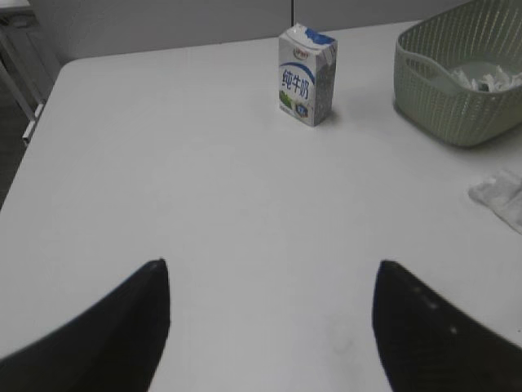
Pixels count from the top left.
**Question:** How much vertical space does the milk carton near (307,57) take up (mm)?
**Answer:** 104 millimeters

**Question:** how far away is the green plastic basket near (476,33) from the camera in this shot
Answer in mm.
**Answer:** 558 millimeters

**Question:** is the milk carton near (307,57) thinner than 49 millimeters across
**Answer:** No

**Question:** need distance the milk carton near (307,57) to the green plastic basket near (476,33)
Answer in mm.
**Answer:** 276 millimeters

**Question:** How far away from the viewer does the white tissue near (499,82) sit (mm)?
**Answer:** 545 millimeters

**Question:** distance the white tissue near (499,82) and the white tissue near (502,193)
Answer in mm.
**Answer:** 227 millimeters

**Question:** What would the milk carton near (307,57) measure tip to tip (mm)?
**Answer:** 110 millimeters

